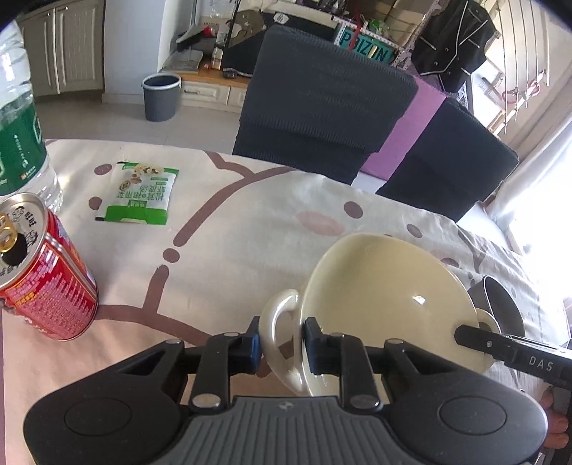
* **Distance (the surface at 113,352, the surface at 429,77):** 1883 millimeters
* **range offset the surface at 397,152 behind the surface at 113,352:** 1371 millimeters
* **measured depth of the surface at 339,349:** 98 millimeters
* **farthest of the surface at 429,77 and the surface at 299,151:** The surface at 429,77
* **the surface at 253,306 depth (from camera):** 206 millimeters
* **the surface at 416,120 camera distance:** 1315 millimeters
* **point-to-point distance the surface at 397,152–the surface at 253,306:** 1689 millimeters
